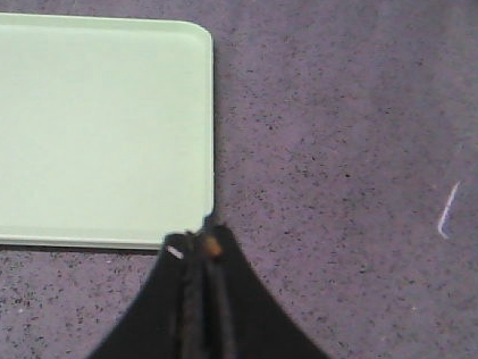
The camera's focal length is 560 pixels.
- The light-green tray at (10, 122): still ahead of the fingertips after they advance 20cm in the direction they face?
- yes
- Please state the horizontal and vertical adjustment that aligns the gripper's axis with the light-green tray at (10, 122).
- You'd move 13.9cm to the left and 7.7cm down.
